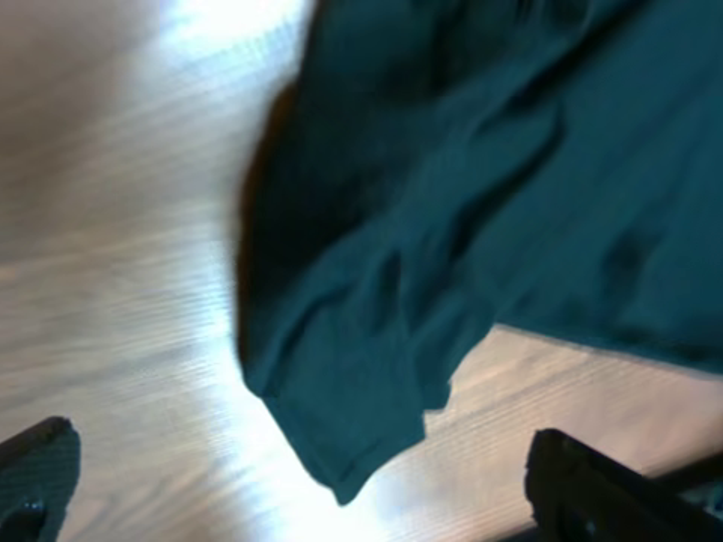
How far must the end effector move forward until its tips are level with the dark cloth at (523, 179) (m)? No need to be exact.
Something like 0.19 m.
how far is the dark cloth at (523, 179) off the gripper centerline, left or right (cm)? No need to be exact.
12 cm right, approximately.
